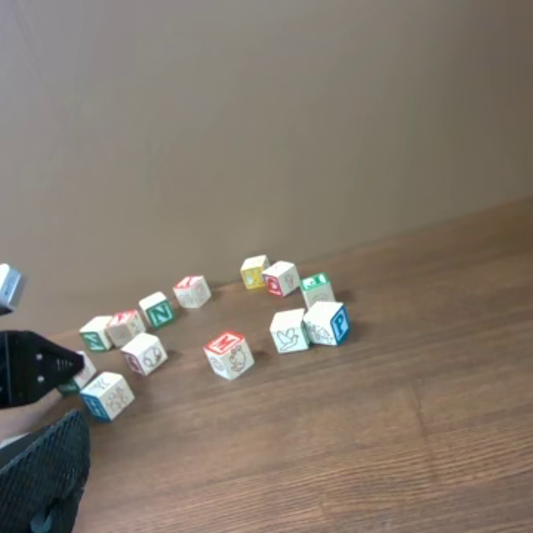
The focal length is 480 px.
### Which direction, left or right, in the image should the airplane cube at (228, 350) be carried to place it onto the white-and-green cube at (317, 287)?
Right.

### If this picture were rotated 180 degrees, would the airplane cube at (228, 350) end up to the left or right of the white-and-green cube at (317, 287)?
Right.

